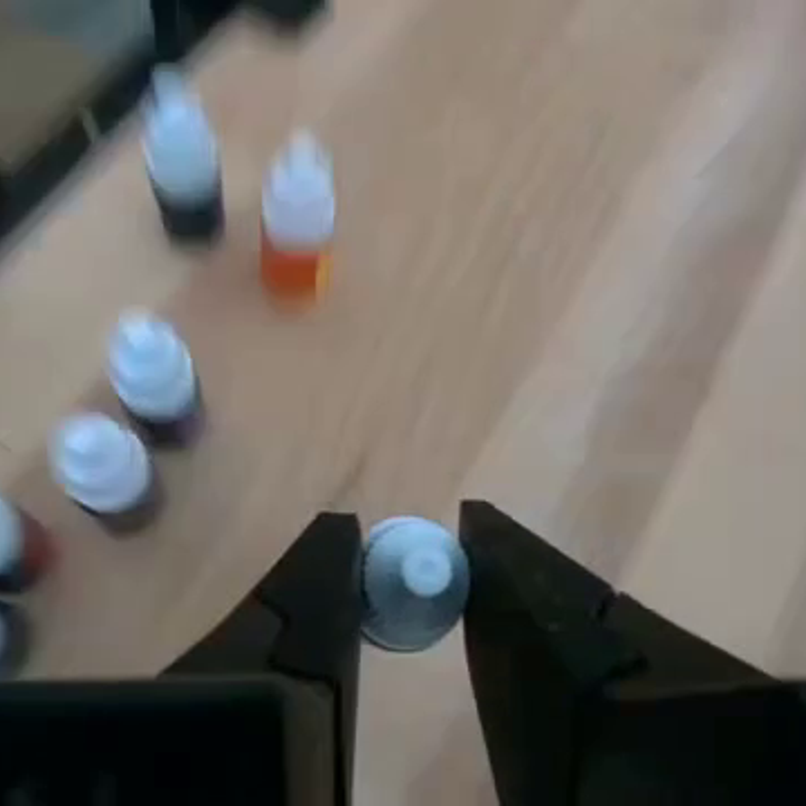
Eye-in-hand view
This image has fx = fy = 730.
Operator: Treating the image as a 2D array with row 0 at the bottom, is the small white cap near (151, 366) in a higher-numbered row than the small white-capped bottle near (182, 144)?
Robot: no
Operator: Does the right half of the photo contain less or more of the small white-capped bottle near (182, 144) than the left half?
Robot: less
